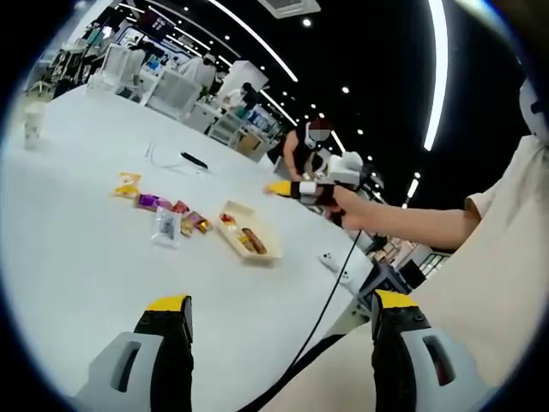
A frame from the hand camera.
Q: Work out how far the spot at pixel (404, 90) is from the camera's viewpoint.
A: 1.998 meters
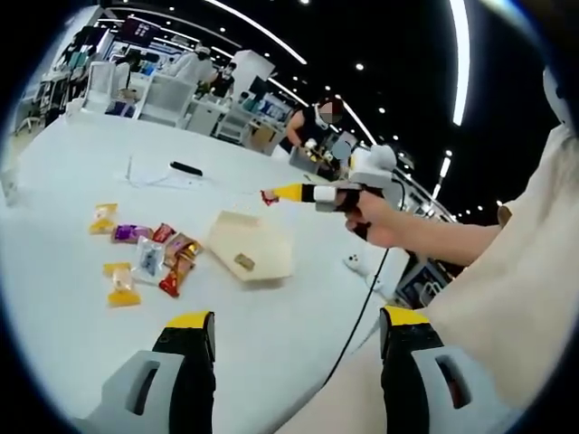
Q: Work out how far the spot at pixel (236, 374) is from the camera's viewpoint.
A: 0.199 meters
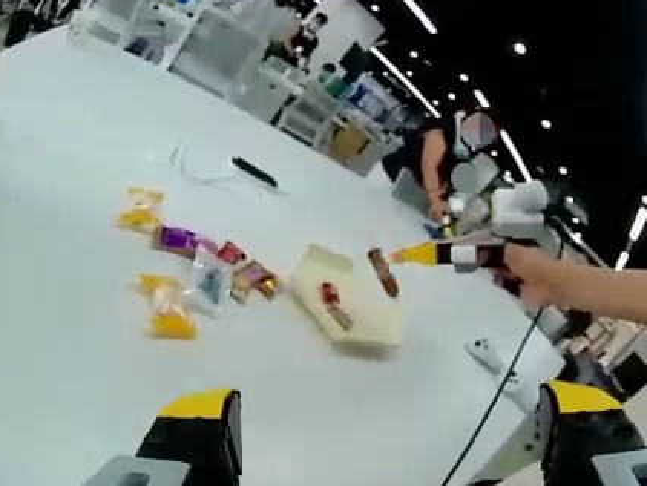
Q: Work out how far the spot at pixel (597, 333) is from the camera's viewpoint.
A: 4.046 meters
